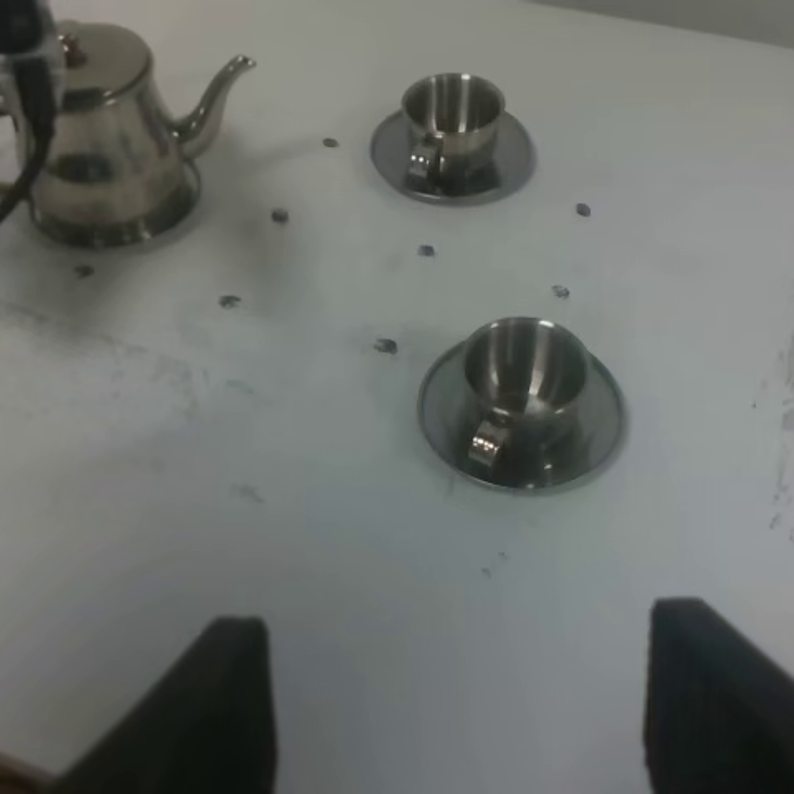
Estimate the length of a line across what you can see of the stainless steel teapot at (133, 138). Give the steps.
Physical size ≈ 10.1 cm
Edges: (108, 245), (152, 63)
Apparent size = √((152 - 108)² + (245 - 63)²) = 187 px
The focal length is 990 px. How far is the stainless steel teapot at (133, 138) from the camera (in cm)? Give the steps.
Distance from the camera = focal length · physical size / apparent size = 990 · 10.1 / 187 = 53.5 cm
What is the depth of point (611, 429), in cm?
45.8
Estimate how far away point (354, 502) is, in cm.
43.6
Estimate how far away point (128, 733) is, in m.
0.090
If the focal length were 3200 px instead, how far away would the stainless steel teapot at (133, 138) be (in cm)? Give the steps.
Distance from the camera = focal length · physical size / apparent size = 3200 · 10.1 / 187 = 172.8 cm
